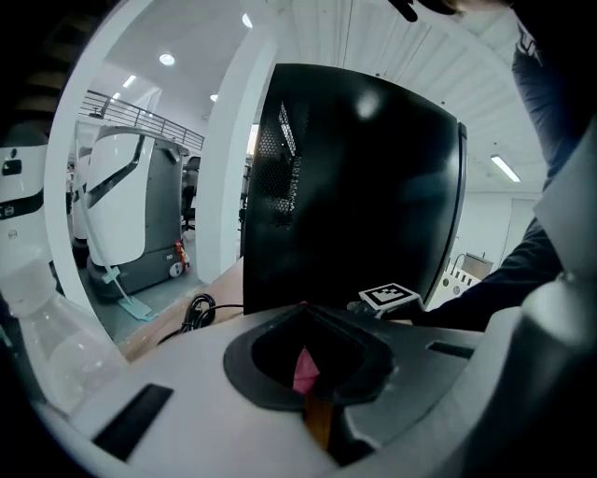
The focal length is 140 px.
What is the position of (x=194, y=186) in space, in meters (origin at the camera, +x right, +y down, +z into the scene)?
(-1.474, -0.662, 1.624)

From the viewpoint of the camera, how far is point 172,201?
0.851m

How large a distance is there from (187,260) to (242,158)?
0.989 meters

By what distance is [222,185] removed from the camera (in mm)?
848

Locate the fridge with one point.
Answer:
(354,196)

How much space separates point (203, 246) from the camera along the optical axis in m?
0.963

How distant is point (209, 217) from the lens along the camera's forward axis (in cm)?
90.1

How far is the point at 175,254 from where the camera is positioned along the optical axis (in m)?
0.935

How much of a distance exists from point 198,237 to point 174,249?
256mm

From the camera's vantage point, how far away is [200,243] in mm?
963

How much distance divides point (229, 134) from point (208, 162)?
9.49 inches

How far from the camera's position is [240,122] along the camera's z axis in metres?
0.784

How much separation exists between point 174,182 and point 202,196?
0.302 m

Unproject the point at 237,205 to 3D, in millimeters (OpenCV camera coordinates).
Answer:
(-509, -226, 1060)

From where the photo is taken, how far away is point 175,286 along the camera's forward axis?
2.826ft
